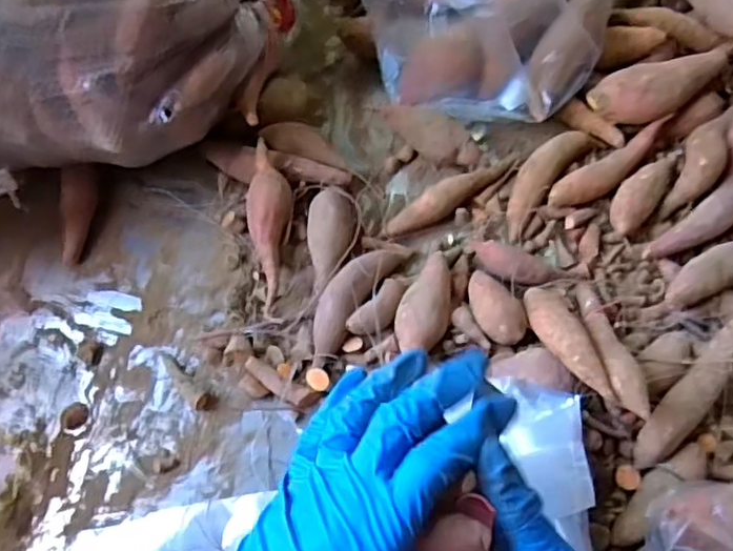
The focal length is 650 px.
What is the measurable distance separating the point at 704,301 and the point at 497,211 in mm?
180

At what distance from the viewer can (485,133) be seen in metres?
0.622

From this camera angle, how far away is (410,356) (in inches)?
12.26

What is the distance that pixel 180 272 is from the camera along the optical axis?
54.2 centimetres

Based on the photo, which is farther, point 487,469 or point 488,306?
point 488,306

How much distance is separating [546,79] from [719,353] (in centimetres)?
27.2

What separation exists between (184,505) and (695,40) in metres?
0.611

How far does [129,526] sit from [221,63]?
33.2 cm

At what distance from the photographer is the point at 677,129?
596mm

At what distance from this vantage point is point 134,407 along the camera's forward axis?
1.607 ft

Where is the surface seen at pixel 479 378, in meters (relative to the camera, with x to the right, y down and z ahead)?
(0.052, 0.047, 0.295)

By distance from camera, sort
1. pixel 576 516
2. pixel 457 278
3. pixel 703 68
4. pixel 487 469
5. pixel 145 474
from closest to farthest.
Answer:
pixel 487 469 < pixel 576 516 < pixel 145 474 < pixel 457 278 < pixel 703 68

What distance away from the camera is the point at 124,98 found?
464mm

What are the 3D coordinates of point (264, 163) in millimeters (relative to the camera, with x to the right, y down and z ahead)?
(-82, -91, 539)

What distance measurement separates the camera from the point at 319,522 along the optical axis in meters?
0.262

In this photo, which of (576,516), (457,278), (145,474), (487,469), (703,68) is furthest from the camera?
(703,68)

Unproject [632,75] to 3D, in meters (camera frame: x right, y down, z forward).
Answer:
(0.235, -0.177, 0.564)

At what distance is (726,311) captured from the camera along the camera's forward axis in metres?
0.492

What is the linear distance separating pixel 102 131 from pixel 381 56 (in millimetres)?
254

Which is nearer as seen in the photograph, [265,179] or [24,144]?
[24,144]

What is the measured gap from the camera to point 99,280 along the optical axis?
54.3 cm

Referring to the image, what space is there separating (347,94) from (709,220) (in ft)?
1.134
